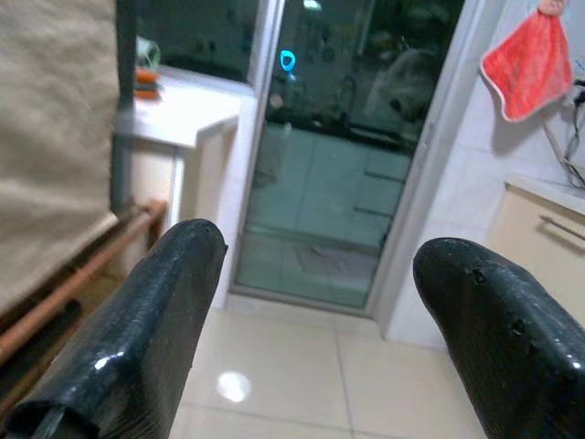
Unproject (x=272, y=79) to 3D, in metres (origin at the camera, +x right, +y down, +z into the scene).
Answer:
(-0.043, -0.416, 1.112)

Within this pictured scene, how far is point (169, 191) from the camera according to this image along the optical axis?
0.740m

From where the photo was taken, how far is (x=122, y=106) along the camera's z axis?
0.499 metres

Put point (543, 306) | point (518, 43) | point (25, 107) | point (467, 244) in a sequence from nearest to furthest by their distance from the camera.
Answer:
point (543, 306), point (467, 244), point (25, 107), point (518, 43)

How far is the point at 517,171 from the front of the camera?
109.7cm

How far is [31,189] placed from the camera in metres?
0.350

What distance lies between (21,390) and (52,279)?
0.107 meters

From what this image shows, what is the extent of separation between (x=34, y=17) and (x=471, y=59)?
1.100 metres

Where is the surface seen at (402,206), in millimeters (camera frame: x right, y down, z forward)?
(390, -44, 1270)

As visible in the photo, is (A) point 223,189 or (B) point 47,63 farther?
(A) point 223,189

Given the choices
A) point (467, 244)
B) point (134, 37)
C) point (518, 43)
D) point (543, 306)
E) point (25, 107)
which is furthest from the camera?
point (518, 43)

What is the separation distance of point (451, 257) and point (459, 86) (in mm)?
1198

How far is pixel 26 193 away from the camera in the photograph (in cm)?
34.4

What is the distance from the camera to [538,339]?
6.1 centimetres

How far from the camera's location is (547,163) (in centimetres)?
107.7

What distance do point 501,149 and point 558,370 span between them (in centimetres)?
120.1

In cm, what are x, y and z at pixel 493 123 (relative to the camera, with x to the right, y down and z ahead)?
(58.8, -27.5, 106.5)

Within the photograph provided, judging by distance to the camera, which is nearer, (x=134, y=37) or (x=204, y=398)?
(x=134, y=37)

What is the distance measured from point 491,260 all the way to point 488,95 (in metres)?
1.156

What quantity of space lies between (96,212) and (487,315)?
485 millimetres

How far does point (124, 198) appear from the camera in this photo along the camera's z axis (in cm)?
55.3

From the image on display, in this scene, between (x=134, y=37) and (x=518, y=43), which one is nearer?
(x=134, y=37)

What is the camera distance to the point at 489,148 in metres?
1.088
